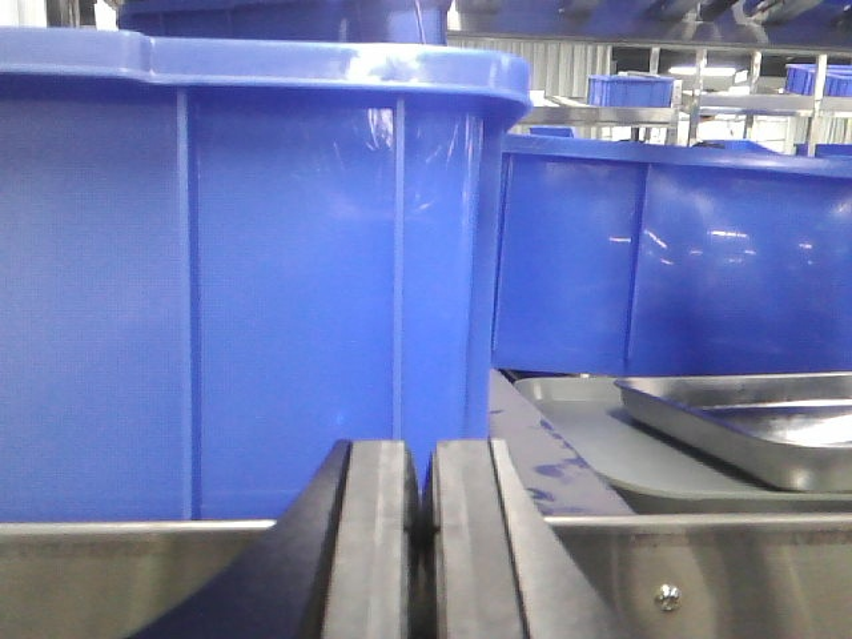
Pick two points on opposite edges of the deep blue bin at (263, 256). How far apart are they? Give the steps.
True size ≈ 16.3 cm
Endpoints: (263, 43), (263, 515)
Apparent size = 515 - 43 = 472 px
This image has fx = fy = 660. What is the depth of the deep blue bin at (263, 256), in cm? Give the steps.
Depth = focal length × true size / apparent size = 660 × 16.3 / 472 = 22.8 cm
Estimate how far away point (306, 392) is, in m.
0.236
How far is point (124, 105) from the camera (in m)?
0.216
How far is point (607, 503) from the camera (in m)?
0.255
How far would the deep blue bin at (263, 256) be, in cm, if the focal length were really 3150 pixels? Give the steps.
Depth = focal length × true size / apparent size = 3150 × 16.3 / 472 = 108.8 cm
